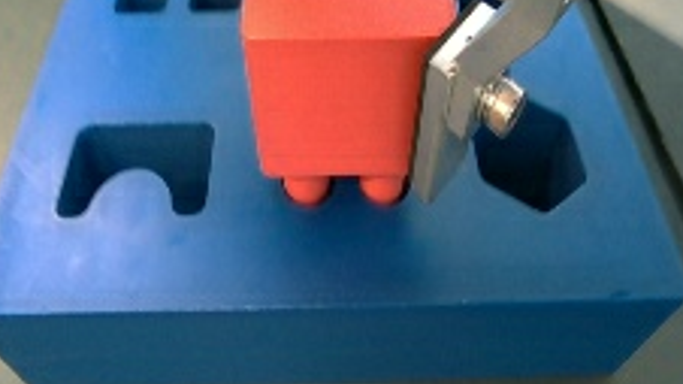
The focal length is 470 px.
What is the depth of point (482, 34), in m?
0.103
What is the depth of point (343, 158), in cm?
13.8
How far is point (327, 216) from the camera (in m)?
0.156
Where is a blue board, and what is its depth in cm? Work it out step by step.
Location: (134, 234)
Edges: (38, 85), (669, 313)
Apparent size = sqrt((669 - 38)^2 + (313 - 85)^2) = 671 px
True size ≈ 23.2 cm
Distance from the camera = focal length * true size / apparent size = 470 * 23.2 / 671 = 16.3 cm
